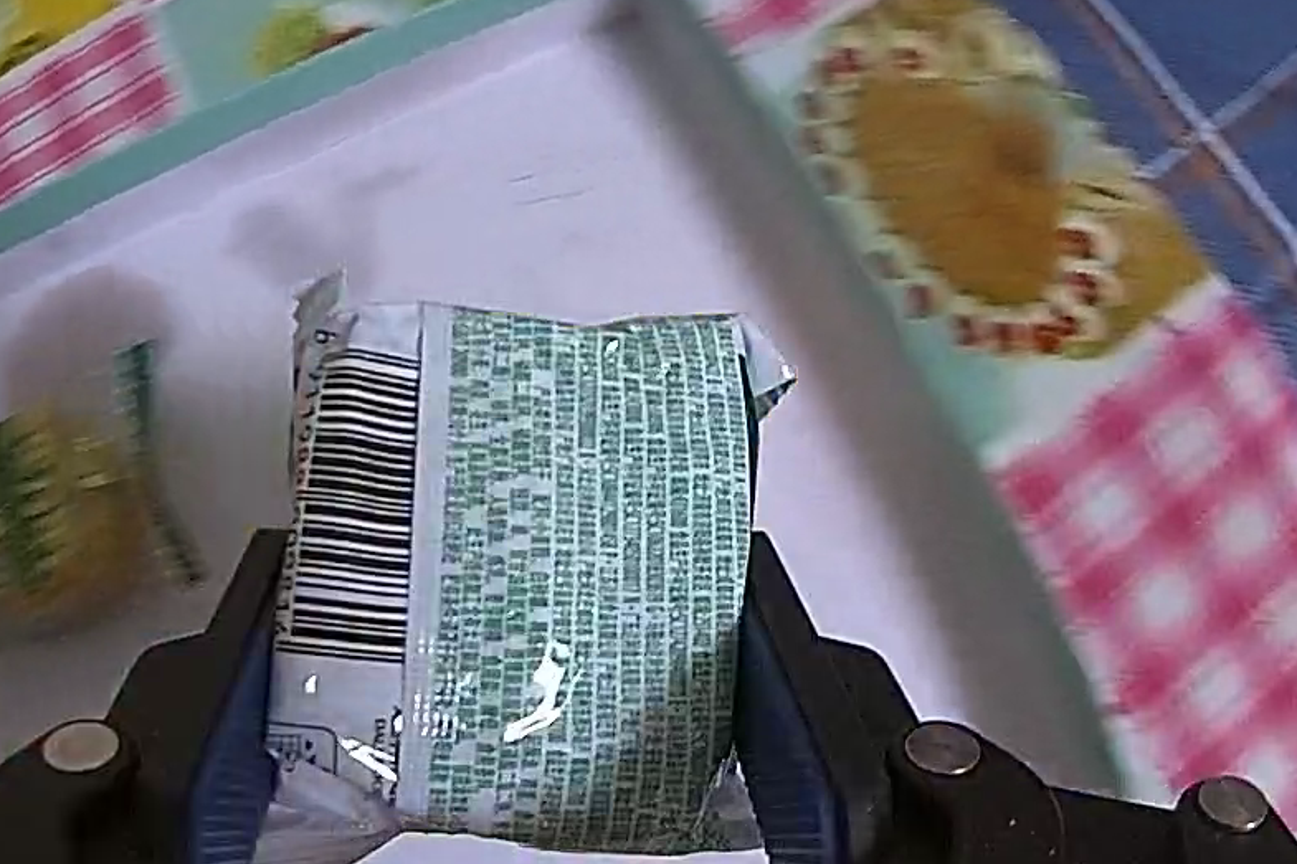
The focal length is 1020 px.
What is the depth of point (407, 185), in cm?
25.7
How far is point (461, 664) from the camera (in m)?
0.095
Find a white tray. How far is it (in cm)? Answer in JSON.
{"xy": [549, 141], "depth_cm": 25.6}
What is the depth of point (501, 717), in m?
0.094
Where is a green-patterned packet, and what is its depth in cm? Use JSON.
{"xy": [513, 587], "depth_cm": 9.8}
